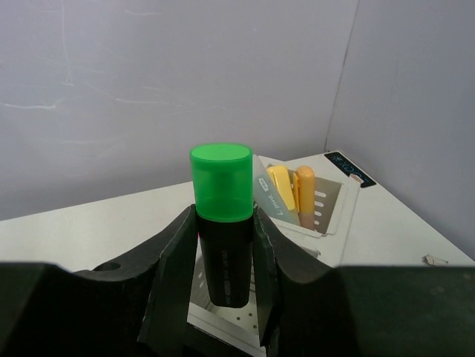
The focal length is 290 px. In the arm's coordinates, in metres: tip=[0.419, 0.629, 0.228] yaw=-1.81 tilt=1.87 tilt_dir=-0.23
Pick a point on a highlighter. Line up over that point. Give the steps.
Highlighter: at (221, 165)
Going straight down, the gripper lands at: (225, 215)
Error right in the image ≈ -0.002 m
Error up in the image ≈ -0.018 m, after correcting for the viewing angle (in raw pixels, the point is above the landing spot)
Image right, in the arm's axes = (cos(yaw), sin(yaw)) = (cos(-1.81), sin(-1.81)) = (-0.237, -0.972)
Image up, in the arm's axes = (-sin(yaw), cos(yaw)) = (0.972, -0.237)
Move = error right * image right + error up * image up = -0.002 * (-0.237, -0.972) + (-0.018) * (0.972, -0.237) = (-0.017, 0.006) m
New position = tip + move = (0.419, 0.629) + (-0.017, 0.006) = (0.402, 0.635) m
Length of the move = sqrt((-0.017)^2 + 0.006^2) = 0.018 m
Lined up to begin with (within 0.02 m)? 0.018 < 0.02, so yes
